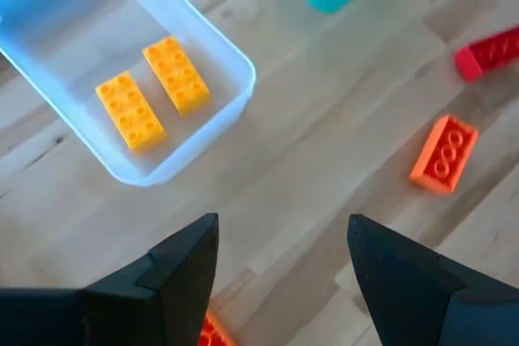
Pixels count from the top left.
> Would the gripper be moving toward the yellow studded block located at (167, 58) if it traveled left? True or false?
True
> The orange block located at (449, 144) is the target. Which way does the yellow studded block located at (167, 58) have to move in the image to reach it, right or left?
Right
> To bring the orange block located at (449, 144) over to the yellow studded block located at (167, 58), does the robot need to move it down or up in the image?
Up
